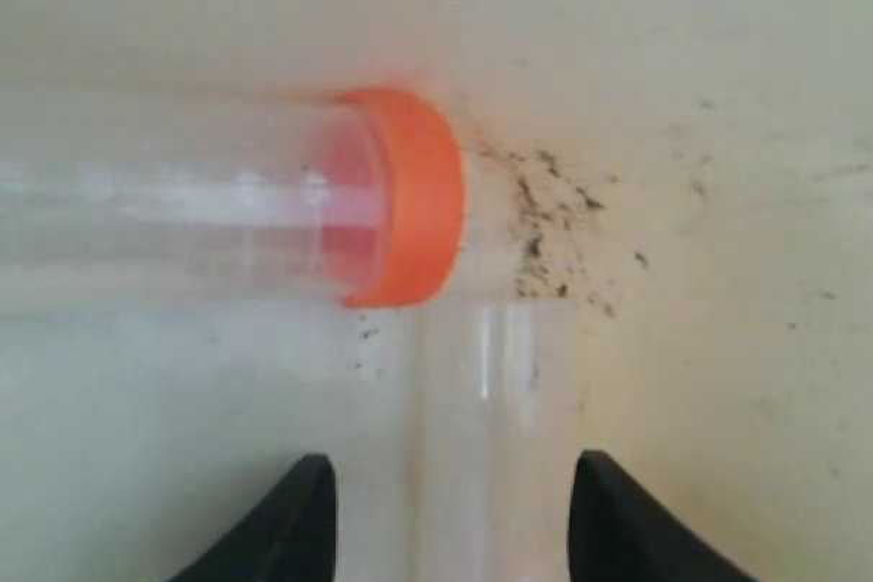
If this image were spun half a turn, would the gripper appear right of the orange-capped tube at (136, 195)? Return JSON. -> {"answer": "no"}
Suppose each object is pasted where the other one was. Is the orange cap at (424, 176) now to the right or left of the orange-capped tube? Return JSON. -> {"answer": "left"}
